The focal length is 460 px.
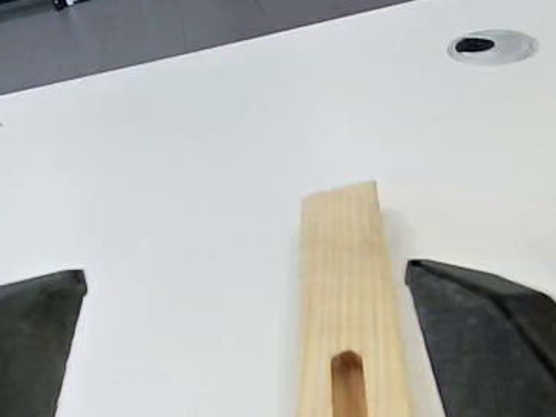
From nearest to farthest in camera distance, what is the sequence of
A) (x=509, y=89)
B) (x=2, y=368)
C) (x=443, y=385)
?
(x=2, y=368) < (x=443, y=385) < (x=509, y=89)

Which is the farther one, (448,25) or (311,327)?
(448,25)

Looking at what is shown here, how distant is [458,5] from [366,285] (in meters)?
0.370

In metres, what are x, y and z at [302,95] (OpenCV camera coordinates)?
(0.018, -0.091, 0.400)

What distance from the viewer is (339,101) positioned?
0.383 meters

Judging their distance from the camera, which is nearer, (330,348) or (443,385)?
(443,385)

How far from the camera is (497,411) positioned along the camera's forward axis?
0.070 m

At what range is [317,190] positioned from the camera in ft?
0.984

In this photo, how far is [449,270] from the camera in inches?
3.52

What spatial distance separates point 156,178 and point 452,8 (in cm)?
33.0

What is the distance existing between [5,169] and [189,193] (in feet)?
0.608

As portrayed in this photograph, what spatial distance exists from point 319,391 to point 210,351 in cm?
6.1

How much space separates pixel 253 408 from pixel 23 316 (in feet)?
0.456

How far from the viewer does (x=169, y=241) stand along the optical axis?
0.919ft

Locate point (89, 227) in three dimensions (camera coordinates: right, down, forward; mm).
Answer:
(-129, 12, 303)

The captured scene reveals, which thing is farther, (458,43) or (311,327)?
(458,43)

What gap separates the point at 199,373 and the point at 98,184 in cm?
19.4

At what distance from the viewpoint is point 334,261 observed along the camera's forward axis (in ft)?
0.757

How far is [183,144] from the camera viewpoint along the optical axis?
36.9 centimetres

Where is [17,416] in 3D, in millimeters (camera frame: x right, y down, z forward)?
(-40, 32, 65)

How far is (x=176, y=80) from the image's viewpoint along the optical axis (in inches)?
18.00

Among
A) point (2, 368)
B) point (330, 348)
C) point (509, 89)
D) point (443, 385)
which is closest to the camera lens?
point (2, 368)

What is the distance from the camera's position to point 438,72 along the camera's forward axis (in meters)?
0.397
